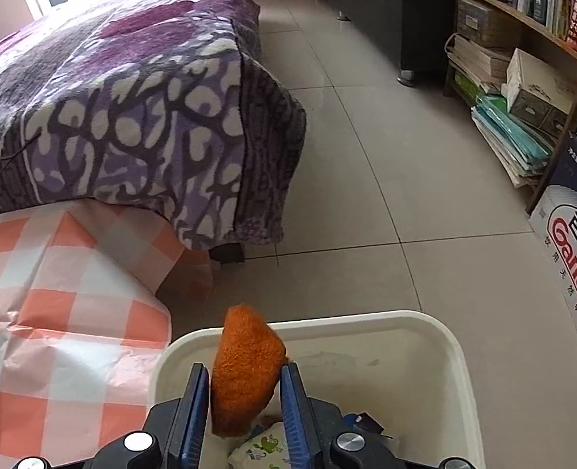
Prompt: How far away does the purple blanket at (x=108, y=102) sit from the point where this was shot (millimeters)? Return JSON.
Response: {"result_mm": 346}

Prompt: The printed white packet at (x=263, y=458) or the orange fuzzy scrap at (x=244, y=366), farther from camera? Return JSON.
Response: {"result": "printed white packet"}

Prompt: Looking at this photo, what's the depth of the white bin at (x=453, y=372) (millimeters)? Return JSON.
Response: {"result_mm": 218}

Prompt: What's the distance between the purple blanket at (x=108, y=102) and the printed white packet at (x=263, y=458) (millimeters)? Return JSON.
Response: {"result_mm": 439}

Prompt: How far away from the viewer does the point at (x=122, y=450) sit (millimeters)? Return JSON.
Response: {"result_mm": 62}

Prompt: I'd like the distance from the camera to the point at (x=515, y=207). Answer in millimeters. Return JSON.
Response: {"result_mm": 665}

